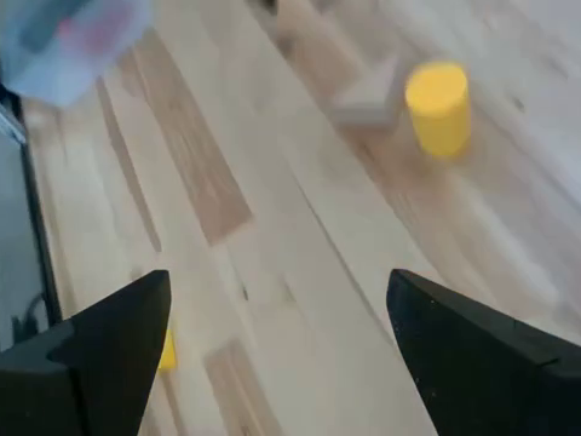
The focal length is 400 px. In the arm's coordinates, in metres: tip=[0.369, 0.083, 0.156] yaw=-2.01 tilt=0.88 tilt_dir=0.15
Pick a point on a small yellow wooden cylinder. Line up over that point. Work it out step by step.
Small yellow wooden cylinder: pixel (436, 89)
Spot straight below the gripper: (408, 326)
Offset right in the picture ≈ 0.041 m
Offset up in the picture ≈ 0.112 m
Picture right, in the arm's axes = (cos(yaw), sin(yaw)) = (cos(-2.01), sin(-2.01)) = (-0.425, -0.905)
Picture up, in the arm's axes = (-sin(yaw), cos(yaw)) = (0.905, -0.425)
Move = offset right × picture right + offset up × picture up = 0.041 × (-0.425, -0.905) + 0.112 × (0.905, -0.425) = (0.084, -0.085) m
New position = tip + move = (0.369, 0.083) + (0.084, -0.085) = (0.453, -0.002) m
Distance to move = √(0.084² + (-0.085)²) = 0.120 m
Lined up before moving (within 0.02 m)? 0.120 ≥ 0.02, so no
